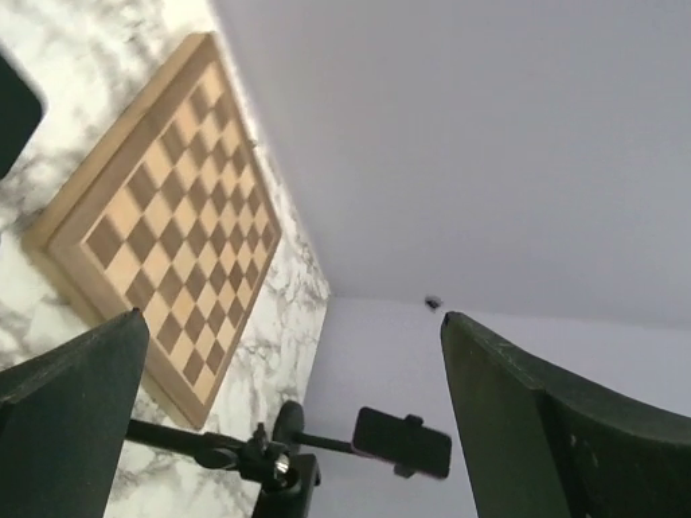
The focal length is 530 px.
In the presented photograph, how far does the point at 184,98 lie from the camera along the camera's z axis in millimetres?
467

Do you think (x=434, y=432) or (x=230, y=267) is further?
(x=434, y=432)

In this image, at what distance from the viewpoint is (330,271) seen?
3.276 ft

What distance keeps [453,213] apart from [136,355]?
26.74 inches

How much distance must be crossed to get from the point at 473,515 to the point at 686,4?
73.1cm

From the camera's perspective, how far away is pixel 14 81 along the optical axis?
1.032ft

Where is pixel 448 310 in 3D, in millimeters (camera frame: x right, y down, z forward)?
(197, 99, 1032)

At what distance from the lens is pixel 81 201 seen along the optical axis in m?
0.356

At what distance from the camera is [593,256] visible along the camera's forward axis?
800 millimetres

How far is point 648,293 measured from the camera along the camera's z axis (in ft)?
2.817

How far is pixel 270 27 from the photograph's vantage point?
56.5 cm

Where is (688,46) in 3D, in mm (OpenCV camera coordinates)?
(315, -195, 499)

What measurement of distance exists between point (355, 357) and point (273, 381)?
0.823ft

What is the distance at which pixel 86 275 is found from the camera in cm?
36.6

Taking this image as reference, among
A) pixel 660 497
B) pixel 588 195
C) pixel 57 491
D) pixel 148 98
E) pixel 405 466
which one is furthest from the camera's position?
pixel 405 466

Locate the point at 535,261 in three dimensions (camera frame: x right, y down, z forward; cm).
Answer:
(29.7, 0.4, 84.1)

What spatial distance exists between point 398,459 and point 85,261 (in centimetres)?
54.8

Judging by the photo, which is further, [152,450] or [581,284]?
[581,284]

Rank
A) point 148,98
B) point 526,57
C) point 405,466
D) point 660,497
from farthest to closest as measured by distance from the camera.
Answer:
1. point 405,466
2. point 526,57
3. point 148,98
4. point 660,497

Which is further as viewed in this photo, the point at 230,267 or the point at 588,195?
the point at 588,195

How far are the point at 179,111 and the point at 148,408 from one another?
277mm

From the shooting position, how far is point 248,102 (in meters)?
0.644

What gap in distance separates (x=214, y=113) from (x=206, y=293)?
0.181 m
